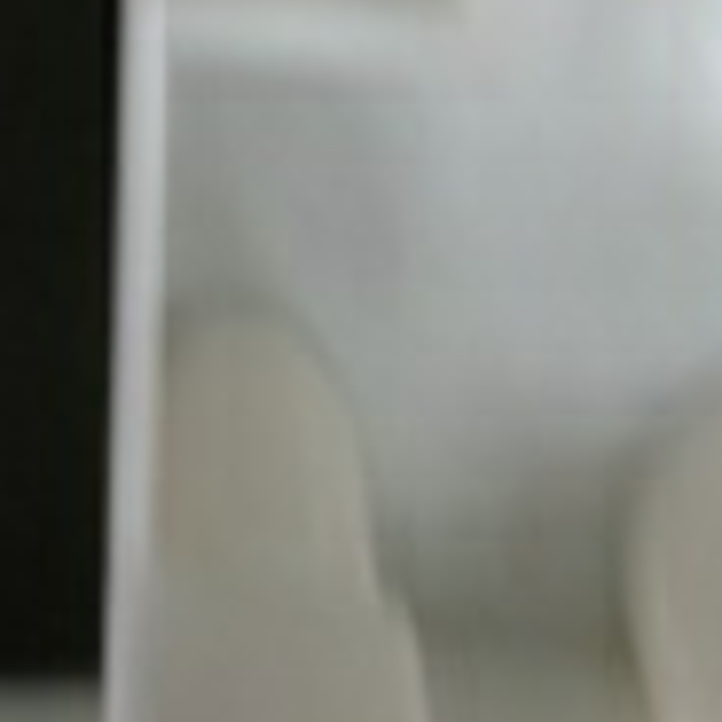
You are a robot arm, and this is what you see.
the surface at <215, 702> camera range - 5 inches.
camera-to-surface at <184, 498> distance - 6 inches.
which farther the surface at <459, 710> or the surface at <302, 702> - The surface at <459, 710>.
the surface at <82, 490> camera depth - 7 inches.
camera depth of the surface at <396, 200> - 6 inches.
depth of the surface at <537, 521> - 7 inches.
